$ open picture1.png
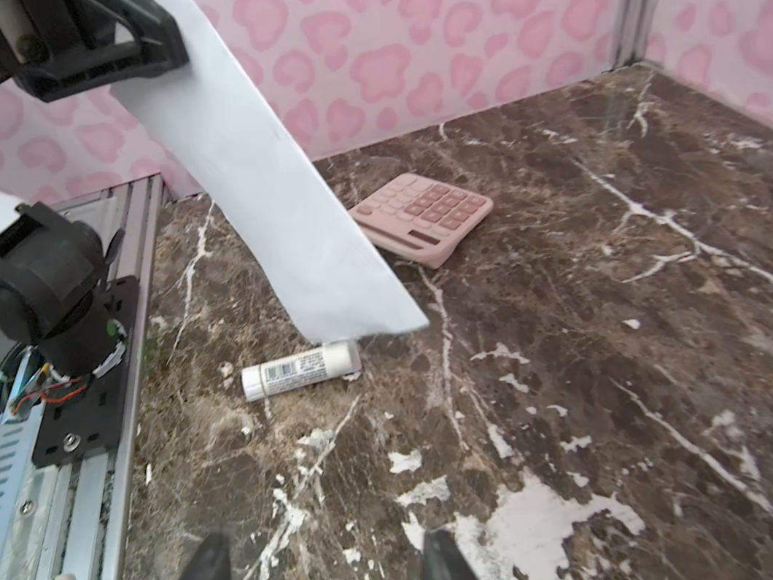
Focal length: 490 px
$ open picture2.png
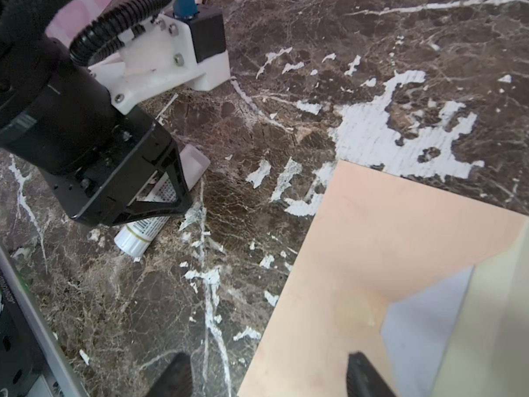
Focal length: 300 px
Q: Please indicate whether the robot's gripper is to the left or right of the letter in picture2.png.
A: left
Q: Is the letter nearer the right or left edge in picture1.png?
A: left
